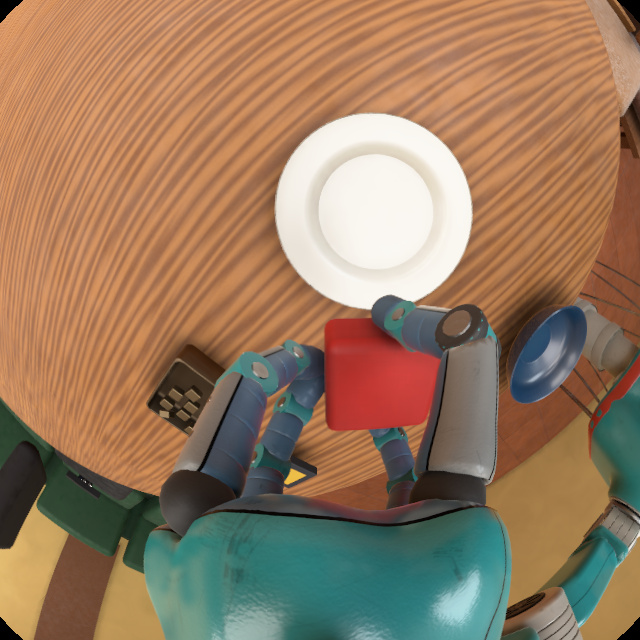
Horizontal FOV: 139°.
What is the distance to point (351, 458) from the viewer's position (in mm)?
412

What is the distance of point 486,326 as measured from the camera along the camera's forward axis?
0.056 metres

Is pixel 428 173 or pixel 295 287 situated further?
pixel 295 287

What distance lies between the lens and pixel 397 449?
0.366ft

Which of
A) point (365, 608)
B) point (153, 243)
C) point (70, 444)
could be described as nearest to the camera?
point (365, 608)

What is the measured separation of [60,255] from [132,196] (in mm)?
174

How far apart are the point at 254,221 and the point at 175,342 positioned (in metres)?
0.186

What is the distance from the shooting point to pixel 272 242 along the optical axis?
9.97 inches

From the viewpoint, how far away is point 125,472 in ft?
1.609

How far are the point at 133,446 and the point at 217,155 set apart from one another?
57.1 cm

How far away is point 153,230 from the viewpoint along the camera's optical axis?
241 mm

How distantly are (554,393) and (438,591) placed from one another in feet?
8.060

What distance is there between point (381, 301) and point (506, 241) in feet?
0.852

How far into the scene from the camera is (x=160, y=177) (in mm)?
215

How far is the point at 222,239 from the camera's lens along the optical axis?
25.0cm

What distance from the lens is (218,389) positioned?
6.4 centimetres

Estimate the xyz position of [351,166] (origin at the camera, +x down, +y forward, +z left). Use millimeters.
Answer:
(-132, 199, -27)

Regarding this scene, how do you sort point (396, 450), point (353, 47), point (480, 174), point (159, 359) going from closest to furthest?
1. point (396, 450)
2. point (353, 47)
3. point (480, 174)
4. point (159, 359)

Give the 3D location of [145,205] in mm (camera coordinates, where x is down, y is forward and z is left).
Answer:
(-127, 227, 193)

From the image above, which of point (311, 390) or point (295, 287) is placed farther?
point (295, 287)

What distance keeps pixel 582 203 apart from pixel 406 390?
0.408 m

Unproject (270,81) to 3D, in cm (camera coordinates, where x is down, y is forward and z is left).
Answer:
(-23.1, 17.8, 4.8)
